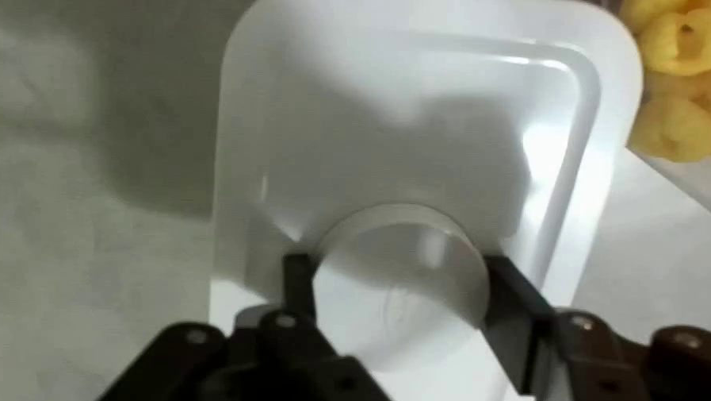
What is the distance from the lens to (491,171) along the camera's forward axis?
173mm

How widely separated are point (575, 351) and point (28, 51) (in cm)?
28.0

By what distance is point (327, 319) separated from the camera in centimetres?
16.4

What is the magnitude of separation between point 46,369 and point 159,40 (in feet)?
0.765

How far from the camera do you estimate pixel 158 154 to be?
0.988ft

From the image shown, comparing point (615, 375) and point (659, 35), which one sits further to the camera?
point (659, 35)

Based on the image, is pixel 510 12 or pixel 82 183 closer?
pixel 510 12

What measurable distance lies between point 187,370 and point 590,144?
0.127m

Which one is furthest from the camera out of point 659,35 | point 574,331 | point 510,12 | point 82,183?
point 82,183

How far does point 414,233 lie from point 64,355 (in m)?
0.298

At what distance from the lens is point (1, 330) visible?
34.7 cm

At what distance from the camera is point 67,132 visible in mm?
294

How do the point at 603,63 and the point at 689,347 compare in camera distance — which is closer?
the point at 689,347

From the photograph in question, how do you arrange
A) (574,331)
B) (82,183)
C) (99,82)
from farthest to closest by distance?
(82,183)
(99,82)
(574,331)

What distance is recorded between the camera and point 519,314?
14.3 centimetres

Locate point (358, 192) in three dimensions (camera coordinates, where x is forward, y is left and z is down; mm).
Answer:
(171, -1, -2)

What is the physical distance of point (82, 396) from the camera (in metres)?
0.371

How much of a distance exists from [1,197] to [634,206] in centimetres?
34.2

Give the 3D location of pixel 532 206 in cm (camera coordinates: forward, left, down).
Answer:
(17.8, -5.2, 0.2)

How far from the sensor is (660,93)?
0.255m

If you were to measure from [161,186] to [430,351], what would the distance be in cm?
19.4

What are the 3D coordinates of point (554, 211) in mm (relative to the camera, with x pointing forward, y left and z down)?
(179, -58, 3)

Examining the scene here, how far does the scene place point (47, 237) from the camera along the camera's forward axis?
0.320 meters
